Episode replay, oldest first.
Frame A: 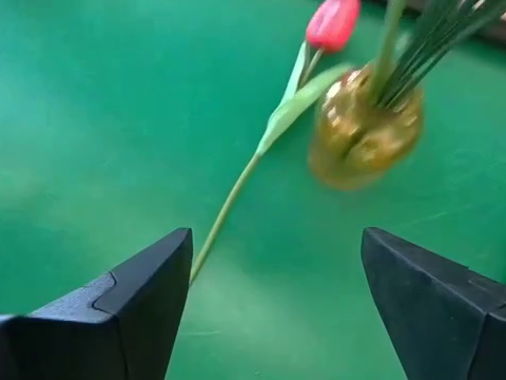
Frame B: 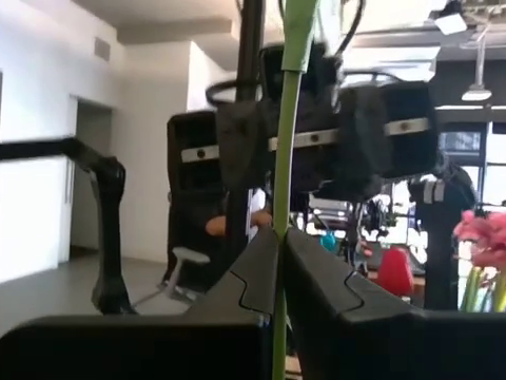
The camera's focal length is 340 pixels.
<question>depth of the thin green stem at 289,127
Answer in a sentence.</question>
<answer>By my estimate, the thin green stem at 289,127 is 10.1 centimeters from the camera.</answer>
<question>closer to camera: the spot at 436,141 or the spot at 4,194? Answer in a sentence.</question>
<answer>The nearer to the camera, of the spot at 436,141 and the spot at 4,194, is the spot at 436,141.</answer>
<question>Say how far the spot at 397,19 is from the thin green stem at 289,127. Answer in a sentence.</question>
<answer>The spot at 397,19 and the thin green stem at 289,127 are 384.8 centimeters apart.</answer>
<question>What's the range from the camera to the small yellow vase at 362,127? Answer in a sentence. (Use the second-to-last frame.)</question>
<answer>The small yellow vase at 362,127 lies at roughly 18.8 centimeters from the camera.</answer>
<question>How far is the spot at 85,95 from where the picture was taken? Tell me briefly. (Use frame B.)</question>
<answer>The depth at the spot at 85,95 is 404.8 centimeters.</answer>
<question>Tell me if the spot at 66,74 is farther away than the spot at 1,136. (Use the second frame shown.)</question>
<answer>Yes.</answer>
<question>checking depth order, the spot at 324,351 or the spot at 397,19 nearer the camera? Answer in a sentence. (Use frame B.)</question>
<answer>Checking the spot at 324,351 against the spot at 397,19, the one with less depth is the spot at 324,351.</answer>
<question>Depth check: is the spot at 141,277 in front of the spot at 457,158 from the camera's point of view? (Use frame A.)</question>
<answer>Yes.</answer>
